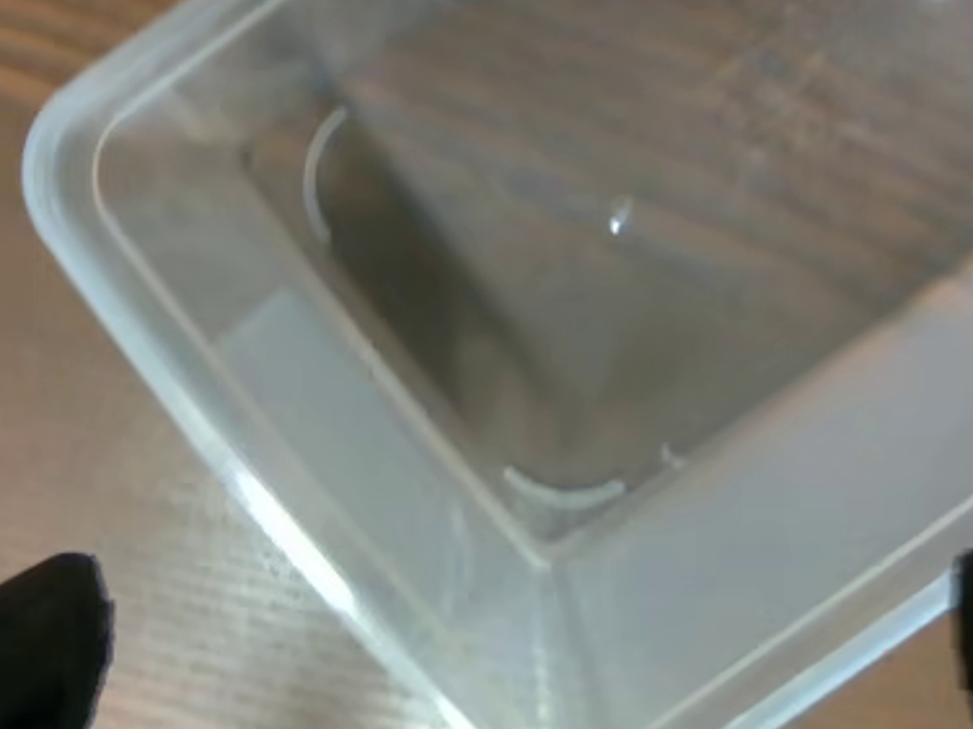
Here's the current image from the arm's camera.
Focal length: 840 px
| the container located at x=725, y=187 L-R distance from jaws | 5.3 cm to the right |
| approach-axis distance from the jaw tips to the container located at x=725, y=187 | 18.0 cm |
